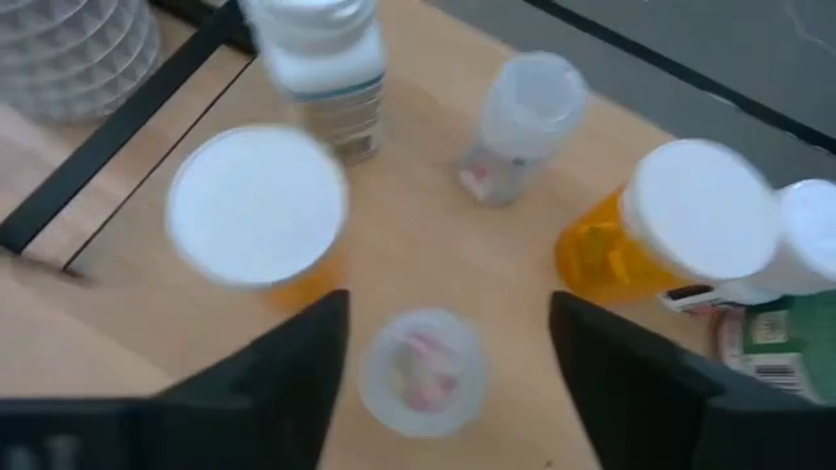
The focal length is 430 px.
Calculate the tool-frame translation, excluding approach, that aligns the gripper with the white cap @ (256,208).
Left 0.053 m, then up 0.024 m.
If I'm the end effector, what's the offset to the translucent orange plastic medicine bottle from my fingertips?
Right 0.068 m, then up 0.013 m, then forward 0.025 m.
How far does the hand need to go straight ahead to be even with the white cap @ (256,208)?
Roughly 0.009 m.
